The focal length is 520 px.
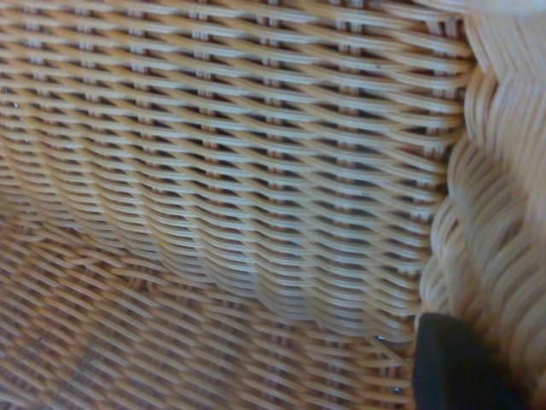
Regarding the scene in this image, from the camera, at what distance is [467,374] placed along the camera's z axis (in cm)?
9.4

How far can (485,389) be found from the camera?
0.090 m

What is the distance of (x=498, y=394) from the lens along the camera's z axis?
3.50 inches

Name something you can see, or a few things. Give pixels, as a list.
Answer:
- orange weave (239, 196)
